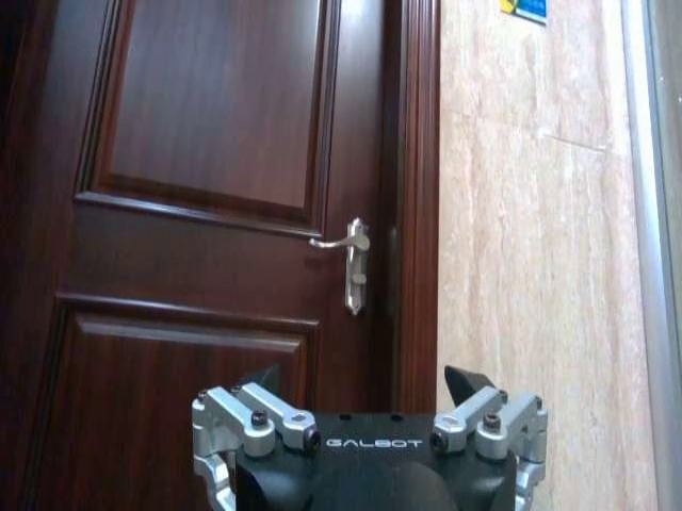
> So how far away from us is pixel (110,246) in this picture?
603 mm
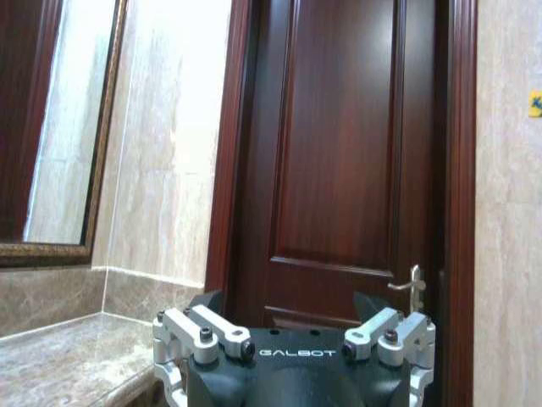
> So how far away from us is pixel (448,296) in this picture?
812 mm
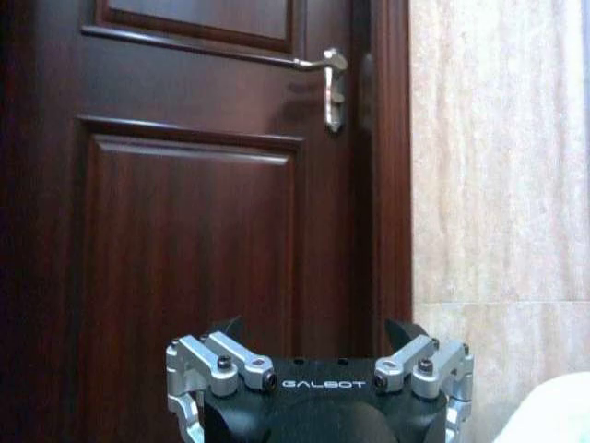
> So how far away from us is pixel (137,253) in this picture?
572 mm
